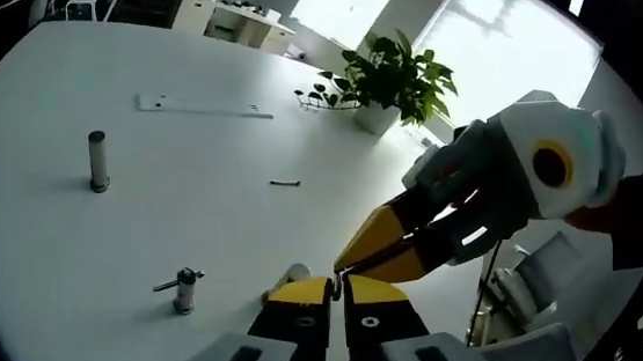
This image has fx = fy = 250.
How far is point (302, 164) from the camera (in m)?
0.443
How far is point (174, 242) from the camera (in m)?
0.197
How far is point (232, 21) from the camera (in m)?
3.399
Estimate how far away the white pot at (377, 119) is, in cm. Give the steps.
Real size ≈ 12.7 cm
Edges: (359, 108), (392, 124)
Size in pixels = sqrt((392 - 359)^2 + (124 - 108)^2) = 37 px
Distance = focal length * real size / size in pixels = 250 * 12.7 / 37 = 85.8 cm
